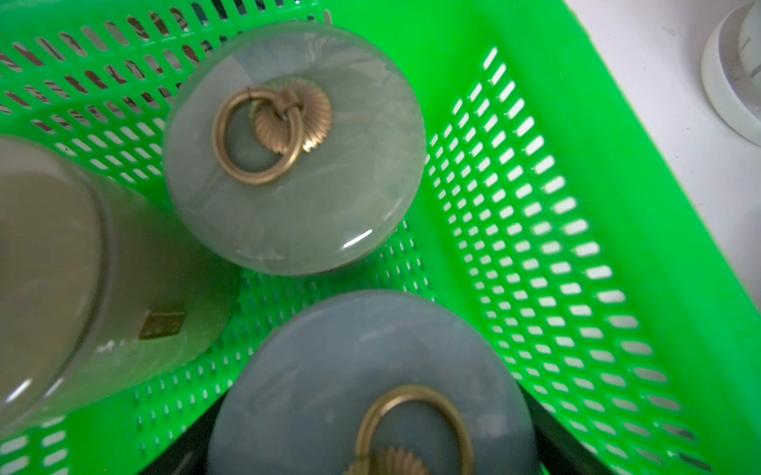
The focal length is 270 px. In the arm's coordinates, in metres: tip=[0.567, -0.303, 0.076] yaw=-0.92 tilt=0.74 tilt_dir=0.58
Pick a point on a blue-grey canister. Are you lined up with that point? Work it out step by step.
Blue-grey canister: at (329, 369)
Where the gripper would land, going straight down: (376, 383)
Gap right in the image ≈ -0.013 m
Gap up in the image ≈ 0.011 m
Image right, in the arm's axes = (cos(yaw), sin(yaw)) = (cos(-0.92), sin(-0.92)) = (0.606, -0.796)
Image up, in the arm's axes = (-sin(yaw), cos(yaw)) = (0.796, 0.606)
Move = gap right · image right + gap up · image up = -0.013 · (0.606, -0.796) + 0.011 · (0.796, 0.606) = (0.001, 0.017) m
Goal = tip + move = (0.567, -0.303) + (0.001, 0.017) = (0.568, -0.286) m
Distance to move = √(0.001² + 0.017²) = 0.017 m
Lined up (within 0.02 m)? 0.017 < 0.02, so yes
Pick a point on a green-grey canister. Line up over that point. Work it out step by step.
Green-grey canister: at (329, 198)
Where the gripper would land, going straight down: (376, 383)
Gap right in the image ≈ -0.014 m
Gap up in the image ≈ 0.051 m
Image right, in the arm's axes = (cos(yaw), sin(yaw)) = (cos(-0.92), sin(-0.92)) = (0.606, -0.796)
Image up, in the arm's axes = (-sin(yaw), cos(yaw)) = (0.796, 0.606)
Move = gap right · image right + gap up · image up = -0.014 · (0.606, -0.796) + 0.051 · (0.796, 0.606) = (0.032, 0.042) m
Goal = tip + move = (0.567, -0.303) + (0.032, 0.042) = (0.599, -0.261) m
Distance to move = √(0.032² + 0.042²) = 0.053 m
Already lined up (within 0.02 m)? 0.053 ≥ 0.02, so no
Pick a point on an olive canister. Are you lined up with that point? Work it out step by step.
Olive canister: at (61, 266)
Where the gripper would land, going straight down: (376, 383)
Gap right in the image ≈ -0.079 m
Gap up in the image ≈ 0.034 m
Image right, in the arm's axes = (cos(yaw), sin(yaw)) = (cos(-0.92), sin(-0.92)) = (0.606, -0.796)
Image up, in the arm's axes = (-sin(yaw), cos(yaw)) = (0.796, 0.606)
Move = gap right · image right + gap up · image up = -0.079 · (0.606, -0.796) + 0.034 · (0.796, 0.606) = (-0.021, 0.083) m
Goal = tip + move = (0.567, -0.303) + (-0.021, 0.083) = (0.546, -0.220) m
Distance to move = √((-0.021)² + 0.083²) = 0.086 m
Lined up (within 0.02 m)? 0.086 ≥ 0.02, so no
